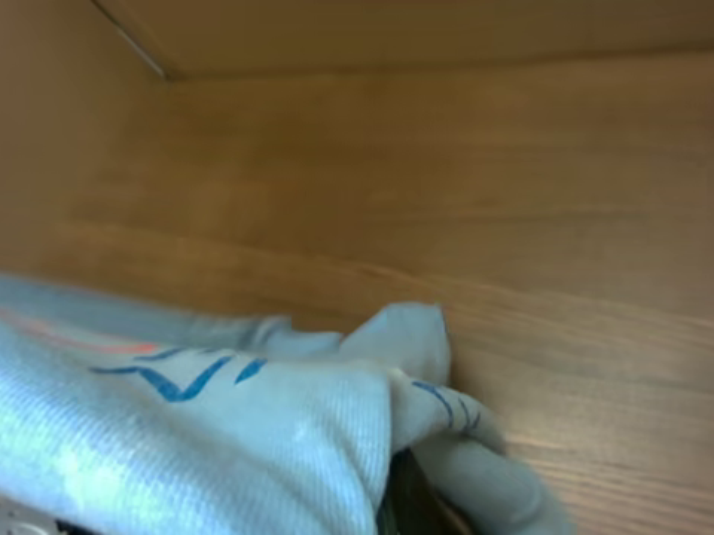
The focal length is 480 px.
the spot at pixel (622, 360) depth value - 490 mm
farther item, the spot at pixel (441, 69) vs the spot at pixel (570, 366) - the spot at pixel (441, 69)
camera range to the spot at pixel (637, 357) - 486 mm
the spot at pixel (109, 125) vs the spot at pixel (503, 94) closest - the spot at pixel (503, 94)
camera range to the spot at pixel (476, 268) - 596 mm
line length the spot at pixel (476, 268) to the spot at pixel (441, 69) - 373 mm
